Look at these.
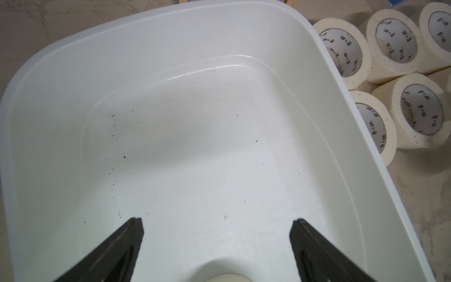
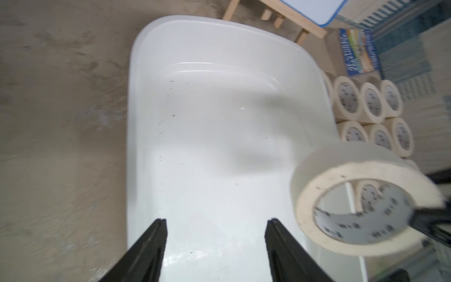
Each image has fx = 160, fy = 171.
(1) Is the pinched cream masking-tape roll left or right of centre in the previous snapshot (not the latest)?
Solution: right
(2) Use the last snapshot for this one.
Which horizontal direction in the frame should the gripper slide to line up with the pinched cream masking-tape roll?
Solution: right
